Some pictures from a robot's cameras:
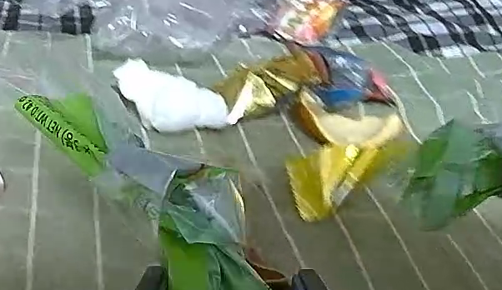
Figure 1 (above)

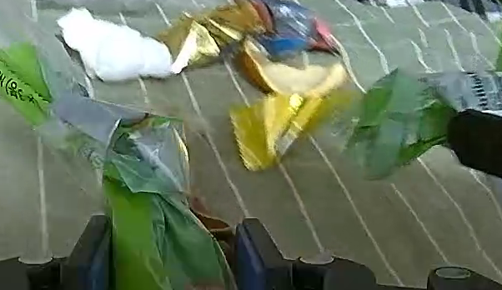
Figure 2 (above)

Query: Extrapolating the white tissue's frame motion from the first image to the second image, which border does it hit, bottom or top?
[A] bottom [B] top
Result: [B] top
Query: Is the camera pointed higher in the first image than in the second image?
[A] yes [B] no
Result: [A] yes
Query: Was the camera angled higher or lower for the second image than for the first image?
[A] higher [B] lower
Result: [B] lower
